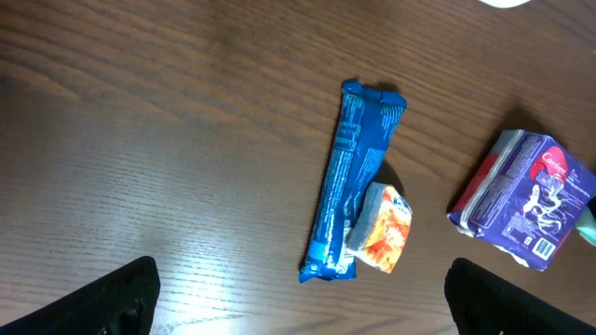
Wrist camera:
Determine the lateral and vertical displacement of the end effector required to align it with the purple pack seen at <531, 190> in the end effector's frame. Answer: right 23.5 centimeters; down 8.2 centimeters
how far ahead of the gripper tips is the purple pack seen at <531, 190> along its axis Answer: about 19.4 centimeters
